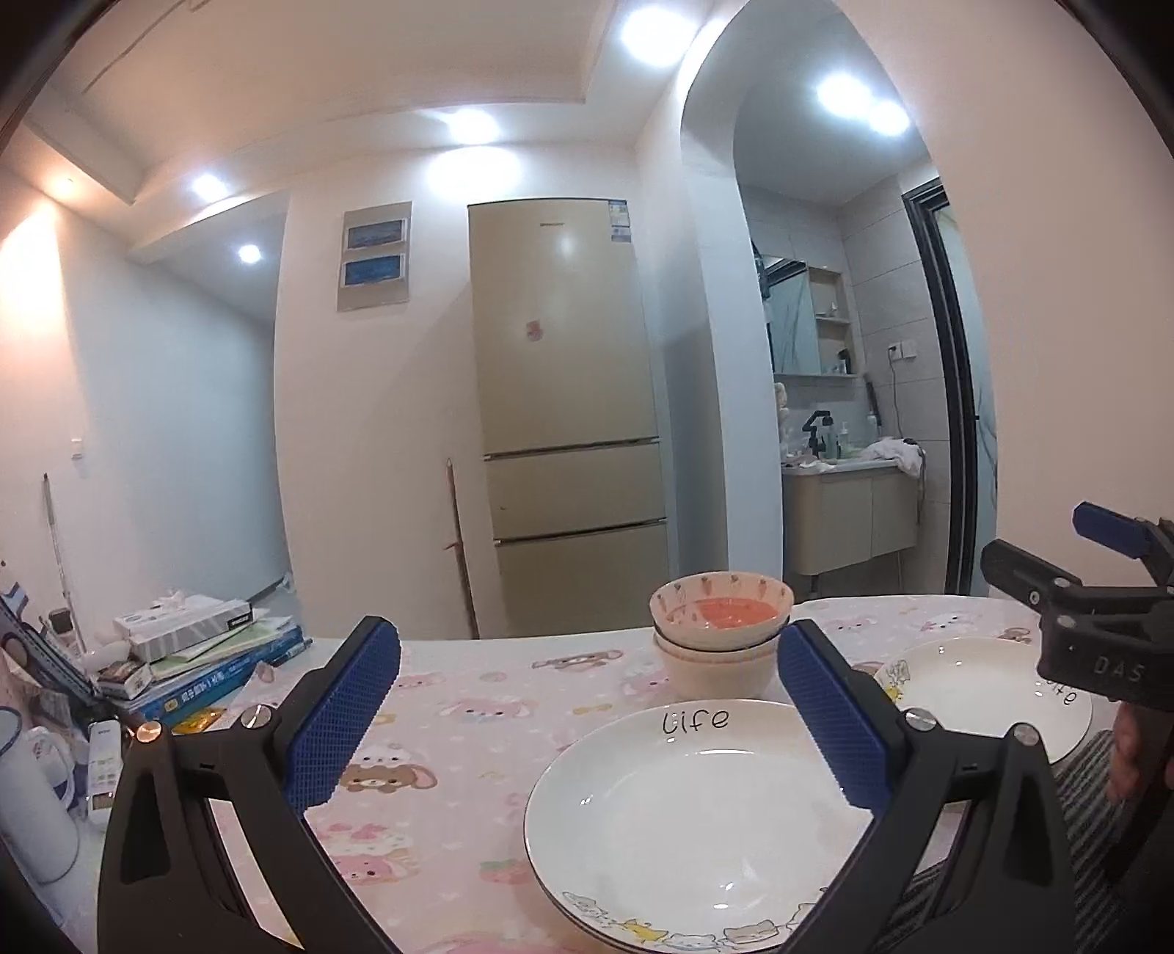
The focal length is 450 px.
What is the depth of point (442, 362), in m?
1.678
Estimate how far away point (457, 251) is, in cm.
165.6
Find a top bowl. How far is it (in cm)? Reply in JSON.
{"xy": [719, 610], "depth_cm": 41.0}
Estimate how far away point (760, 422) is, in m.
1.483
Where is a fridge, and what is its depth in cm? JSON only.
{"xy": [560, 336], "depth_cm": 126.6}
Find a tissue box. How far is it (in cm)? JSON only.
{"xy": [218, 614], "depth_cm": 40.2}
